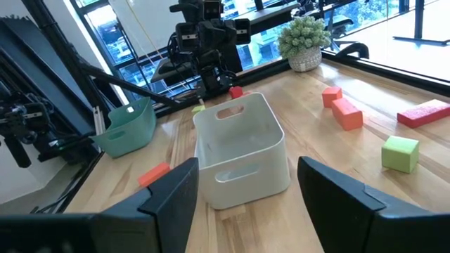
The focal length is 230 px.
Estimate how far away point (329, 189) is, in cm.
7.7
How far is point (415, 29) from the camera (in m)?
2.950
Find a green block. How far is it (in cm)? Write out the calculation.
Pixel: (401, 147)
Edge pixels: (397, 169), (403, 137)
Apparent size = sqrt((403 - 397)^2 + (169 - 137)^2) = 33 px
True size ≈ 4.0 cm
Depth = focal length * true size / apparent size = 230 * 4.0 / 33 = 27.9 cm
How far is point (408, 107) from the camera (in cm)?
37.7
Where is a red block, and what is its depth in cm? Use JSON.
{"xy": [430, 111], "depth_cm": 33.0}
